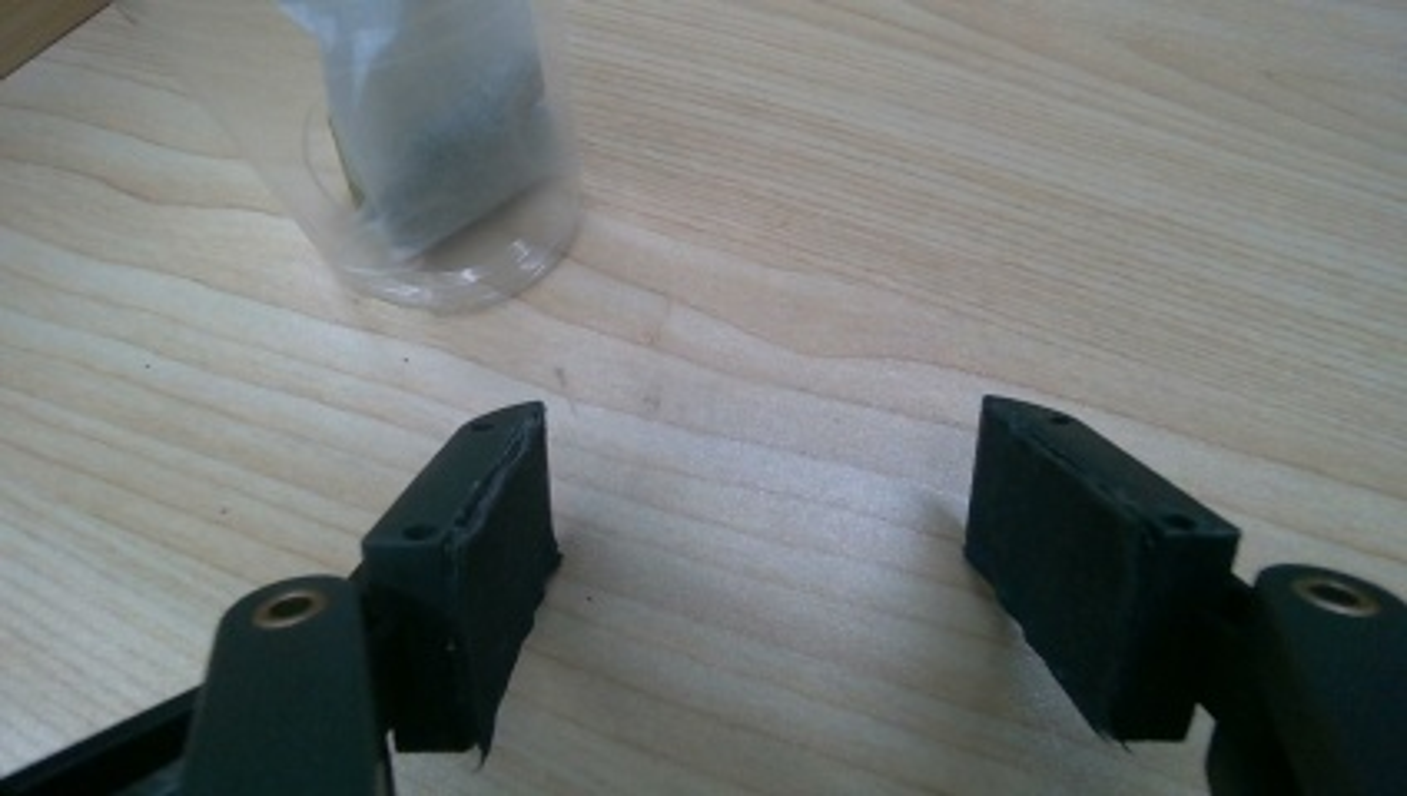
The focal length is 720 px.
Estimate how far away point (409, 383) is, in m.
0.121
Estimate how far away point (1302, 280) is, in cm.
13.2
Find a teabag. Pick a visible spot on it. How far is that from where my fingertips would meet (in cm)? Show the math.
Where the fingertips would meet: pixel (759, 439), depth ≈ 11.2 cm
Teabag: pixel (433, 61), depth ≈ 10.5 cm
Ahead = object depth − fingertip depth = 10.5 − 11.2 = -0.7 cm
Right of the fingertips ≈ -4.8 cm
Down from the fingertips ≈ -5.6 cm
Distance = √(ahead² + right² + down²) = √((-0.7)² + (-4.8)² + (-5.6)²) = 7.4 cm
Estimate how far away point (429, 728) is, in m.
0.065
